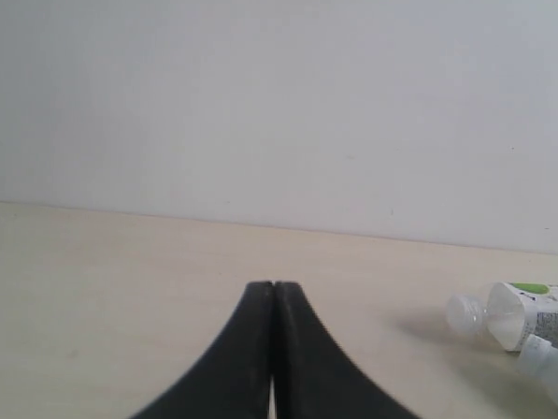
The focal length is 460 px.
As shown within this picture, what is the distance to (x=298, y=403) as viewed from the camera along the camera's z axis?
0.222ft

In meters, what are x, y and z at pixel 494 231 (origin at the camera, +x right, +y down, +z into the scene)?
(0.345, 0.035, 0.747)

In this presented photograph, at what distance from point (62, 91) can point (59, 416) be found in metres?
0.429

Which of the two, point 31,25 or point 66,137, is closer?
point 31,25

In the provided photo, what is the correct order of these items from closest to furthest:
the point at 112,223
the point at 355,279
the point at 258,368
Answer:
the point at 258,368 → the point at 355,279 → the point at 112,223

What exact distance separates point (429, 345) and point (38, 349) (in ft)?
1.261

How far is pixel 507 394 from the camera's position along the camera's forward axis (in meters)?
0.447

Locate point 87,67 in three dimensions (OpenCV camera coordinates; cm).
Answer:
(-25.5, -18.9, 60.8)

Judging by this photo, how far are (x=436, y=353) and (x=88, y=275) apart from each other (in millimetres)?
396

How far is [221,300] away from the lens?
52.7 centimetres

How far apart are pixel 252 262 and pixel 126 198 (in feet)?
0.745

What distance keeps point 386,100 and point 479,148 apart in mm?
161

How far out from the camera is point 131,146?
0.658 metres

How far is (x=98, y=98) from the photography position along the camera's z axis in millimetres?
627

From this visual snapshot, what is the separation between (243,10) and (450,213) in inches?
17.11

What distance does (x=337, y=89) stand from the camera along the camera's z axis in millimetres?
635

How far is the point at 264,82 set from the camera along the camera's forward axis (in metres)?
0.627

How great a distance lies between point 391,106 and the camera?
0.649 m

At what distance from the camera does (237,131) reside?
0.655 meters

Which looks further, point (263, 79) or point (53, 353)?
point (263, 79)

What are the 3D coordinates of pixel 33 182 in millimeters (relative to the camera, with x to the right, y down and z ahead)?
(-361, -39, 675)

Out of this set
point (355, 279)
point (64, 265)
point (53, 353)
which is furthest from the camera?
point (355, 279)

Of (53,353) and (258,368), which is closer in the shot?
(258,368)
